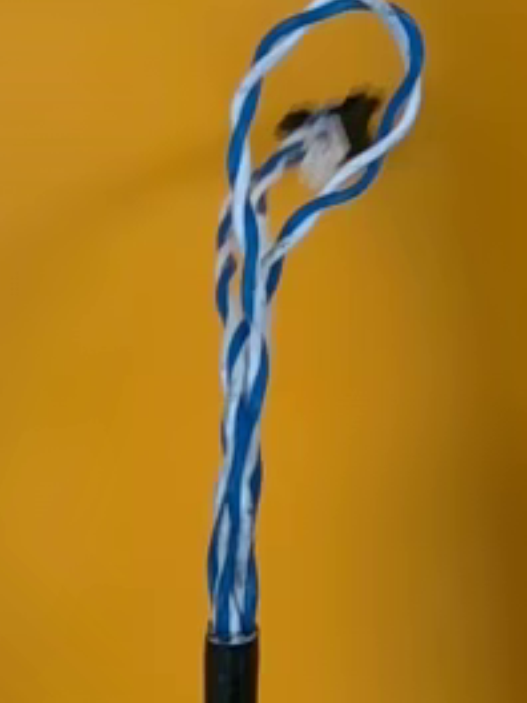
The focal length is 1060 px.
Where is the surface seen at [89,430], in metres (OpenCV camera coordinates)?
(-0.029, 0.013, 0.174)

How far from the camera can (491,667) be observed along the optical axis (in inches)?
7.61

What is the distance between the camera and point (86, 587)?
0.182m

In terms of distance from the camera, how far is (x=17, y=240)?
16.5 centimetres

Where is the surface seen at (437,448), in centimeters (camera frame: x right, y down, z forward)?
(3.0, 1.7, 18.1)

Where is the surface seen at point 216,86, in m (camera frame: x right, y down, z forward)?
(-0.007, -0.040, 0.161)

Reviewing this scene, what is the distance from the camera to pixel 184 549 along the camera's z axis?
18.1 centimetres

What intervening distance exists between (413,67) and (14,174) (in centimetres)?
6.4

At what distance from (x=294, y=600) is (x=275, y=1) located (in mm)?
101

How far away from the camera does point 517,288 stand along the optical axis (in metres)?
0.175

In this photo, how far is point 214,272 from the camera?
0.169 meters

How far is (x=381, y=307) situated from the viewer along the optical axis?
0.173 meters

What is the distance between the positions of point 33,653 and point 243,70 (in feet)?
0.348

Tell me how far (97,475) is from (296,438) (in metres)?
0.034

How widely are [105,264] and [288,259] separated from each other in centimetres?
2.9

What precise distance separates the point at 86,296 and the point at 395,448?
2.28 inches

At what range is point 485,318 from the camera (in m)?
0.175

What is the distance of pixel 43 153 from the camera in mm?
162
